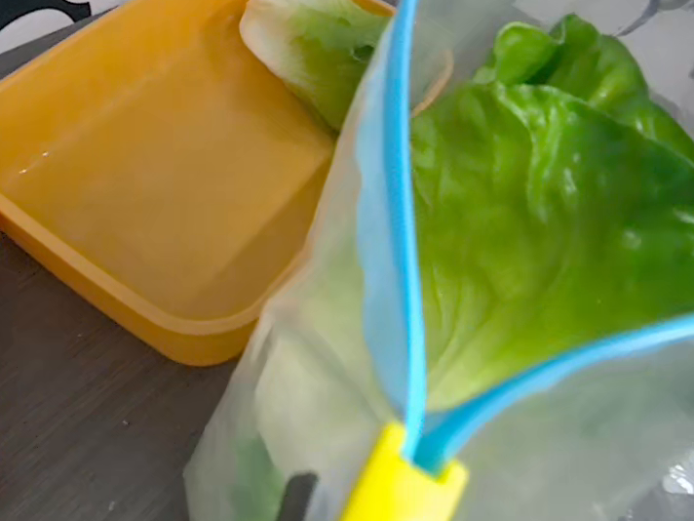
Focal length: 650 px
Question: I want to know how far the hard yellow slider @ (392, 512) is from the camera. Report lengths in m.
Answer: Somewhere near 0.08 meters.

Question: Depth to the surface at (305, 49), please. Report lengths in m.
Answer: It's about 0.50 meters away.

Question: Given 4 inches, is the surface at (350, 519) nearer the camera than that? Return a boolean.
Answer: true

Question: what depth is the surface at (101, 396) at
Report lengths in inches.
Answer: Looks like 16 inches.

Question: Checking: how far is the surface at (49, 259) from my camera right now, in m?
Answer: 0.38 meters, roughly.

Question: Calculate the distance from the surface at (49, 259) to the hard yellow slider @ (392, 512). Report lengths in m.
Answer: Around 0.36 meters, point to point.

